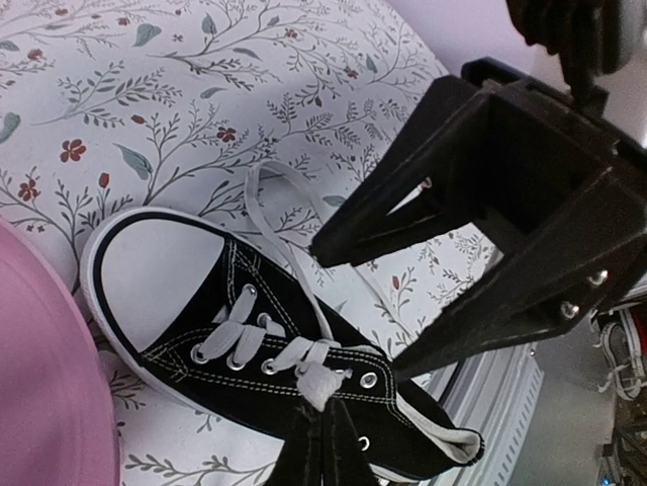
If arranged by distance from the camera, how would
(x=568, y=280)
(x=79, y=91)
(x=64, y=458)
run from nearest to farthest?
1. (x=568, y=280)
2. (x=64, y=458)
3. (x=79, y=91)

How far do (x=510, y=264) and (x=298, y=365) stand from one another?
10.9cm

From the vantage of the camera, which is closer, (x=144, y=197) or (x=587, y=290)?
(x=587, y=290)

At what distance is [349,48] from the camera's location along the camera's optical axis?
355 mm

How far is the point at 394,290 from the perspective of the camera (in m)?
0.260

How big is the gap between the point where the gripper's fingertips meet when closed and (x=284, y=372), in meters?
0.063

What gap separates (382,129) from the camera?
12.89 inches

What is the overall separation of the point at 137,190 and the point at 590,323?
2.488 feet

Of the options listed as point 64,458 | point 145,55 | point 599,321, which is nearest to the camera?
point 64,458

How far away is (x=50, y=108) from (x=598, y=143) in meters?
0.270

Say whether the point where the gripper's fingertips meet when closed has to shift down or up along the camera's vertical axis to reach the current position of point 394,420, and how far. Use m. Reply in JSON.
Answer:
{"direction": "down", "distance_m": 0.053}

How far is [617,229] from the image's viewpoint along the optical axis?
63 mm

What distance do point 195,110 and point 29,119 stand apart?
11.5 centimetres

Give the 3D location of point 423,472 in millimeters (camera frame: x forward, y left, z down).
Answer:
(174, -64, 145)

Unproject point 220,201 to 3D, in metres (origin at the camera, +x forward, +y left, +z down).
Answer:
(0.206, 0.062, -0.022)

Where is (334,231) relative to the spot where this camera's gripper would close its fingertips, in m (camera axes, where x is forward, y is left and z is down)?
(0.012, -0.004, -0.054)

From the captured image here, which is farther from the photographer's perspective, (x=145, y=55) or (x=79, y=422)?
(x=145, y=55)

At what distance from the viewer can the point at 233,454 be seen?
0.157 meters

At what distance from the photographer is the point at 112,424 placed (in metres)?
0.111

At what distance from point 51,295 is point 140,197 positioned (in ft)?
0.255

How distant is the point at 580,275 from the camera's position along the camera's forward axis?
6.8 cm

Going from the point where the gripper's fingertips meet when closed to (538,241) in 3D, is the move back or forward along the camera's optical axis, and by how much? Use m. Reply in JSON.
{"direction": "back", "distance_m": 0.020}

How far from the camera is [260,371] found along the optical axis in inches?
5.86

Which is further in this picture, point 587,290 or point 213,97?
point 213,97

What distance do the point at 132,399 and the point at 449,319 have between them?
0.152m

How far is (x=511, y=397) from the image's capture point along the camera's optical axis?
0.299 metres

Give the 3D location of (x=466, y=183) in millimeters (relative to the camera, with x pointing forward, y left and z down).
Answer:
(126, -57, -21)
